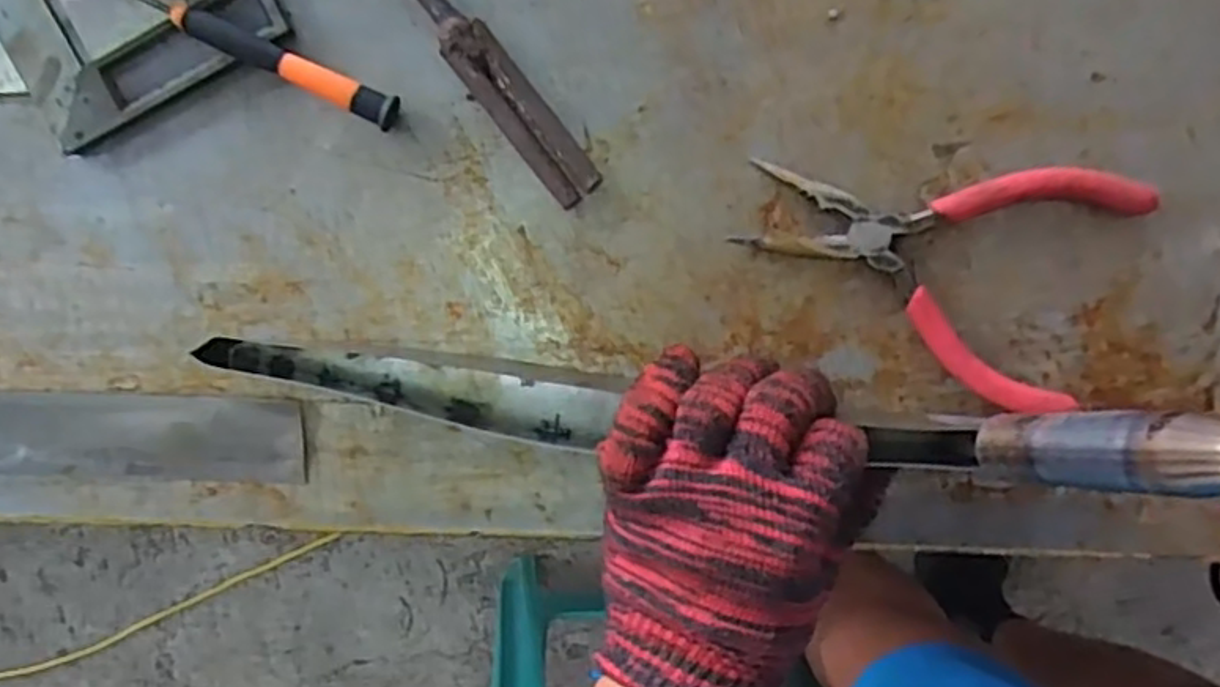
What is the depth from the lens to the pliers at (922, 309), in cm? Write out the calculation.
Edge pixels: (731, 239), (1159, 196)
Real span across the line of sight ≈ 17.1 cm
Span in pixels = √((1159 − 731)² + (239 − 196)²) = 430 px
Focal length ≈ 930 px
Depth = focal length × real span ÷ span in pixels = 930 × 17.1 ÷ 430 = 37.0 cm
